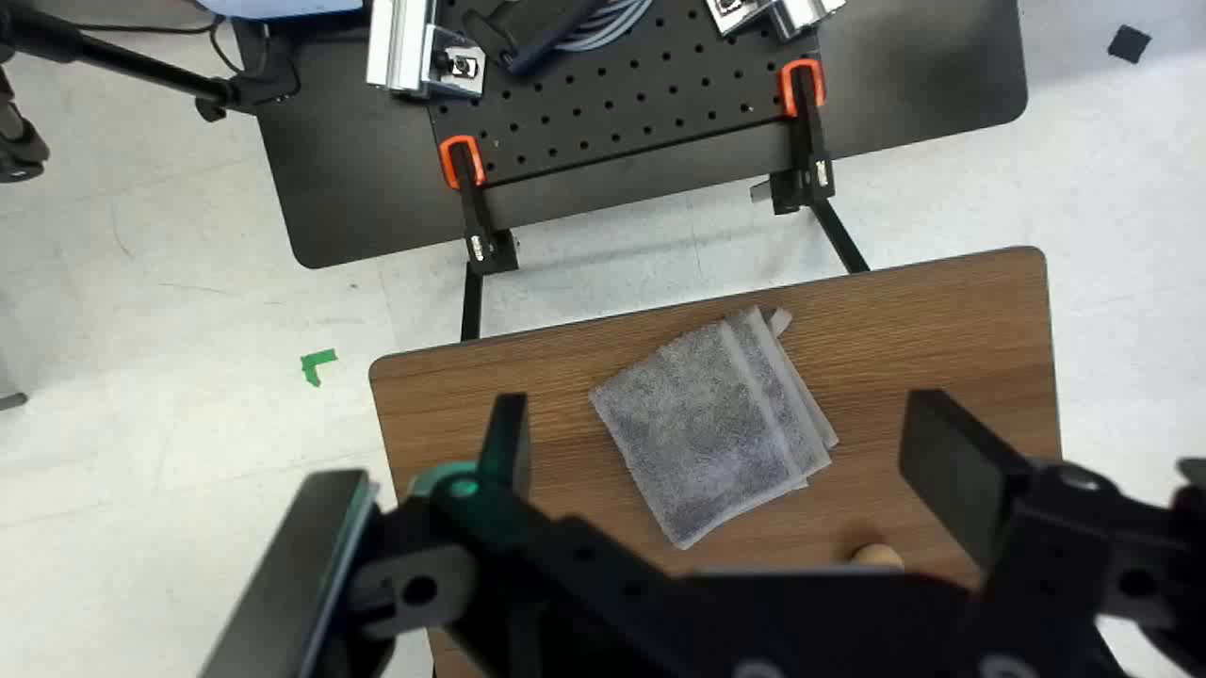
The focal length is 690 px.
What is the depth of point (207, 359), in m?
1.405
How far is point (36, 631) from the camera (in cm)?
151.0
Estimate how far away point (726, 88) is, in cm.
60.9
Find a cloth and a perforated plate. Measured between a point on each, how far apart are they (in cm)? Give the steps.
Cloth: pixel (709, 411), depth ≈ 64.6 cm
Perforated plate: pixel (676, 86), depth ≈ 61.0 cm
Offset across the image ≈ 29.3 cm
Depth offset = 64.6 − 61.0 = 3.6 cm
Distance = √(offset across the image² + depth offset²) = √(29.3² + 3.6²) = 29.5 cm
